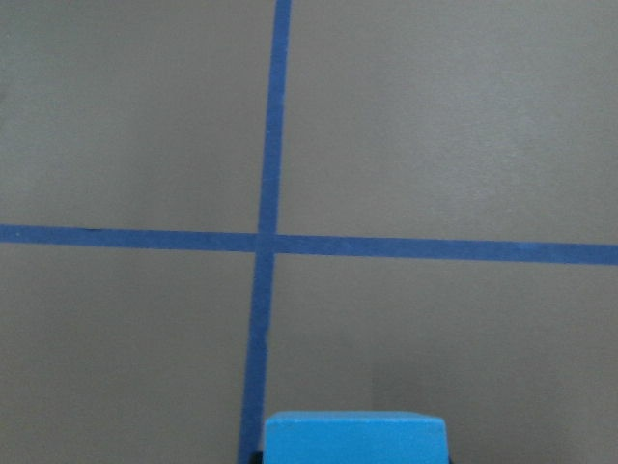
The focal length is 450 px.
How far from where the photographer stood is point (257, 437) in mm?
196

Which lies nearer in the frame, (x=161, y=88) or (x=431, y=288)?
(x=431, y=288)

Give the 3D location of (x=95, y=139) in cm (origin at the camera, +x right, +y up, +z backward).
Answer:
(-12.4, 5.3, -25.8)

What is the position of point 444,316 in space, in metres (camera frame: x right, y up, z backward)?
(0.063, -0.040, -0.206)

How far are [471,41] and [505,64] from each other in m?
0.02

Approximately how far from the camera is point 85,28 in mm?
289

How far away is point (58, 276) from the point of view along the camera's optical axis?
231 mm

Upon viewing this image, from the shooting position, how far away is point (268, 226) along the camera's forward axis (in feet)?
0.75

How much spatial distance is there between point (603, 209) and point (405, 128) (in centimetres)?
10.5

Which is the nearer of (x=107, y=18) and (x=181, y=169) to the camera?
(x=181, y=169)

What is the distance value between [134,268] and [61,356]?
5.4cm

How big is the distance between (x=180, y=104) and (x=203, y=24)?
2.36 inches

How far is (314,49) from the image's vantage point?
0.27m

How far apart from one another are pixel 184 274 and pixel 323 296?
0.234 ft

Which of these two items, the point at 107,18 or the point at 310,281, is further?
the point at 107,18

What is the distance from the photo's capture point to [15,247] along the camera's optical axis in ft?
0.79

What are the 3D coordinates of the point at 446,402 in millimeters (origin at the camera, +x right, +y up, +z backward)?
(60, -75, -193)

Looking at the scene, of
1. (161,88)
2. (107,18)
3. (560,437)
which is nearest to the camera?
(560,437)

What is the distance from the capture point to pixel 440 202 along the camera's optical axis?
22.4 centimetres

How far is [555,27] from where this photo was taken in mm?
253

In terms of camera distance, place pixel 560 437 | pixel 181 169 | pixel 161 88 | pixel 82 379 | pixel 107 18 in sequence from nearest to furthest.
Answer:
1. pixel 560 437
2. pixel 82 379
3. pixel 181 169
4. pixel 161 88
5. pixel 107 18

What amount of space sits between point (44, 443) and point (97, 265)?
0.09 m

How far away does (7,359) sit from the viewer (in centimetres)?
21.9
